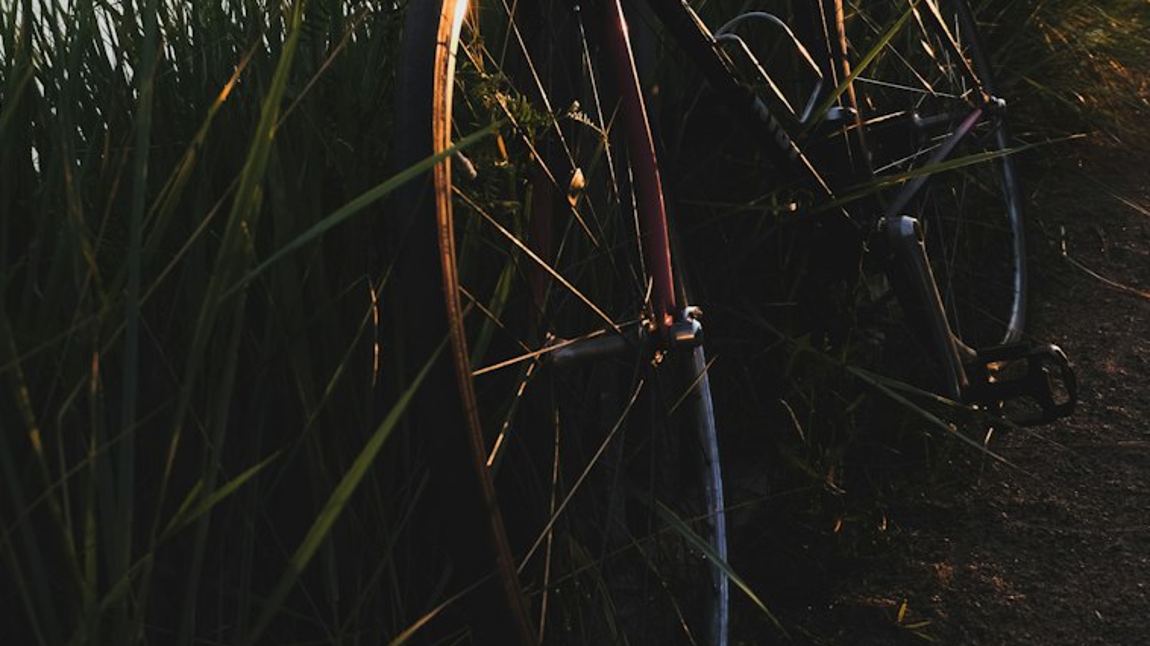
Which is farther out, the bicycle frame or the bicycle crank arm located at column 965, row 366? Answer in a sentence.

Checking the bicycle frame against the bicycle crank arm located at column 965, row 366, the farther from the camera turns out to be the bicycle crank arm.

